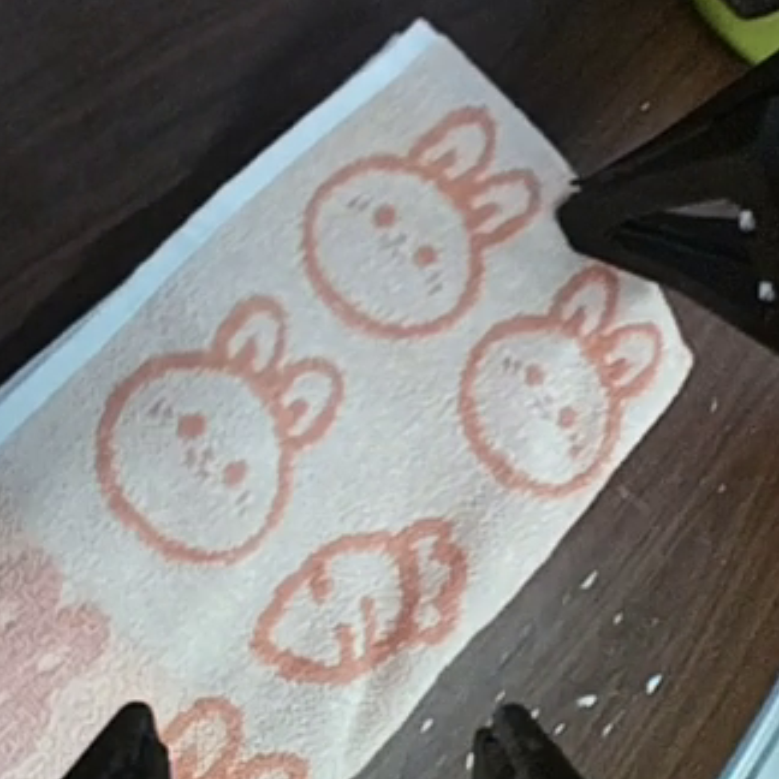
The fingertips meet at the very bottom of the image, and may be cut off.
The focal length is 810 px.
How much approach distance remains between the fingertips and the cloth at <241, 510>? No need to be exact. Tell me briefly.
About 4in.

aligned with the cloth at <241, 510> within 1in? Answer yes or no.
no

